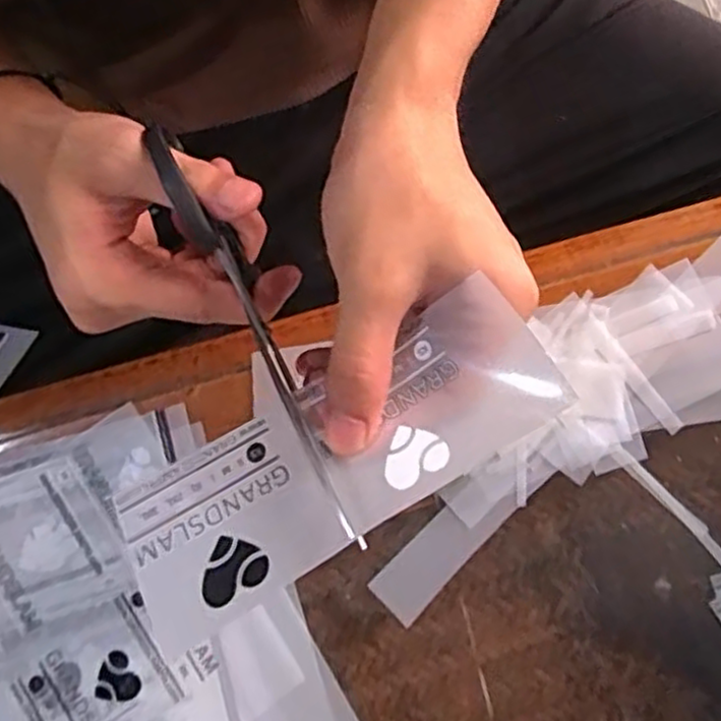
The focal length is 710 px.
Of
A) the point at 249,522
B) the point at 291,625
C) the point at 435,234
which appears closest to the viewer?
the point at 435,234

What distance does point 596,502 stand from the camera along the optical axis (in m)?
0.403

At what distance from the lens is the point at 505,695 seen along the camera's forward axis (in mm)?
424

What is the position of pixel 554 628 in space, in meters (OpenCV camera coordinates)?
(0.108, 0.138, 0.418)

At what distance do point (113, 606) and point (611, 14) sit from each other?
425 millimetres

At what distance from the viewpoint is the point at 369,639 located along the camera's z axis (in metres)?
0.422

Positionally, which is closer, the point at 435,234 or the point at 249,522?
the point at 435,234

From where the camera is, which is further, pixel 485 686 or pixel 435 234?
pixel 485 686

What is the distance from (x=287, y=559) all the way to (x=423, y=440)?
0.194 ft

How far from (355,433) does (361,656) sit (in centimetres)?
20.1

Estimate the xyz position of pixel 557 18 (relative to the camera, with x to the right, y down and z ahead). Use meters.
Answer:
(0.123, -0.213, 0.401)

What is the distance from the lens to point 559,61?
1.329 ft

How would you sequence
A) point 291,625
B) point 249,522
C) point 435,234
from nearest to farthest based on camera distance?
1. point 435,234
2. point 249,522
3. point 291,625

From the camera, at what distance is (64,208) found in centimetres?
29.8

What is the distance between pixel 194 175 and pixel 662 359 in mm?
255

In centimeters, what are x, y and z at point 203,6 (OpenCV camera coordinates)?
(-7.7, -17.5, 33.3)

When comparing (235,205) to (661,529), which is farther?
(661,529)

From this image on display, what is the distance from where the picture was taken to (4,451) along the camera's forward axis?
1.328 feet

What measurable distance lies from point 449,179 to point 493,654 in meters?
0.278

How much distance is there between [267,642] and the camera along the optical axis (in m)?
0.395

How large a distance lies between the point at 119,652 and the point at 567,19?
419mm

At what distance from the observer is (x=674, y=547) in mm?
404

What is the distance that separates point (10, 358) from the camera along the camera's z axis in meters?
0.431
